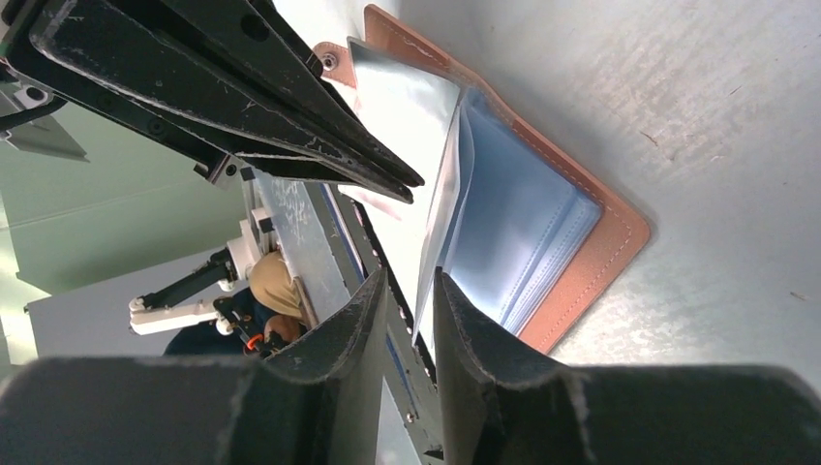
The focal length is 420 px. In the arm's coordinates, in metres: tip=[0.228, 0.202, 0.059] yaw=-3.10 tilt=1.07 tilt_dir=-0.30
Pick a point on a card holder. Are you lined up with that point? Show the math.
Card holder: at (614, 242)
Going straight down, the gripper lands at: (502, 244)
Gap right in the picture ≈ 0.040 m
Gap up in the picture ≈ 0.023 m
Picture right, in the arm's axes = (cos(yaw), sin(yaw)) = (cos(-3.10), sin(-3.10)) = (-0.999, -0.042)
Picture up, in the arm's axes = (-sin(yaw), cos(yaw)) = (0.042, -0.999)
Move = gap right × picture right + gap up × picture up = 0.040 × (-0.999, -0.042) + 0.023 × (0.042, -0.999) = (-0.039, -0.025) m
Goal = tip + move = (0.228, 0.202) + (-0.039, -0.025) = (0.189, 0.177) m
Distance to move = √((-0.039)² + (-0.025)²) = 0.046 m
Lined up (within 0.02 m)? 0.046 ≥ 0.02, so no
